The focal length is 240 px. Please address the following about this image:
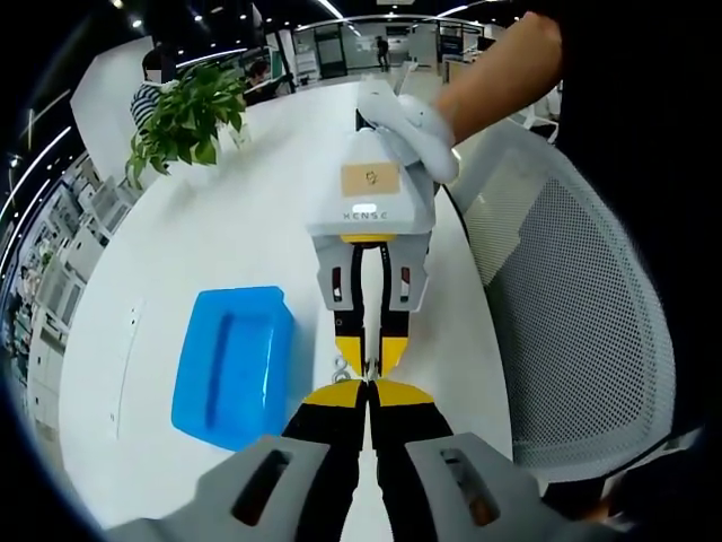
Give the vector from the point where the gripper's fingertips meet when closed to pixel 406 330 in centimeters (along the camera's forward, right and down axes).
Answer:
(6.4, 2.8, -1.3)

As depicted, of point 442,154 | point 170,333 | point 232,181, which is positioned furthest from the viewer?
point 232,181

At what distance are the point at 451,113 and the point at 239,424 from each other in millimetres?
360

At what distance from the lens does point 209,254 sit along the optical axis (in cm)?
35.4

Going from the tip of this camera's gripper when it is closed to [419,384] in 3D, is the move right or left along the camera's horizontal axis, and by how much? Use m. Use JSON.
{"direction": "right", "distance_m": 0.048}

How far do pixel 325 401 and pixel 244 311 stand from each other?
0.224 m

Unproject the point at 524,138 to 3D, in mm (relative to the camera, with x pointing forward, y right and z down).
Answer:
(229, 211, -178)

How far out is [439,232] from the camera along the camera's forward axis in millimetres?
322

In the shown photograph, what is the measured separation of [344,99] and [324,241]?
104.7cm

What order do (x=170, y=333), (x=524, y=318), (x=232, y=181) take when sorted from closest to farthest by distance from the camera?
(x=524, y=318) → (x=170, y=333) → (x=232, y=181)

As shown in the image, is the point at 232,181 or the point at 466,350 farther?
the point at 232,181

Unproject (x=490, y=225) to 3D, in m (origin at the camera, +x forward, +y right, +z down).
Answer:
(0.320, 0.187, -0.070)

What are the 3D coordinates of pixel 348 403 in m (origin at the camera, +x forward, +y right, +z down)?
(0.083, -0.007, 0.052)

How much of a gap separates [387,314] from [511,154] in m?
0.285

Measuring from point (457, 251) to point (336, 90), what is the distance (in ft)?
4.333

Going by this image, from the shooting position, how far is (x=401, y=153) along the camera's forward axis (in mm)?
99

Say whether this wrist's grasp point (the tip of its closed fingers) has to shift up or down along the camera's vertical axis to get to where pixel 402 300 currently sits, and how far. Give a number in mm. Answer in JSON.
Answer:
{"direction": "up", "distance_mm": 37}

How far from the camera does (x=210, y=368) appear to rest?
0.738ft

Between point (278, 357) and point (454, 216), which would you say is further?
point (454, 216)

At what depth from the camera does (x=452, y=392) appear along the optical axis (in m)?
0.198

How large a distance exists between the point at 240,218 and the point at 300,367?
31.4 cm

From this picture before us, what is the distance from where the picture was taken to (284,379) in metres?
0.215

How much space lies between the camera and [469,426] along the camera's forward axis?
0.574 ft

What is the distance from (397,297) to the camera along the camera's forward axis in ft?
0.573

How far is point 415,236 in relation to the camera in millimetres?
163

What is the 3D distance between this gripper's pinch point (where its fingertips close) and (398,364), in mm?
117

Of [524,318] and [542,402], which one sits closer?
[542,402]
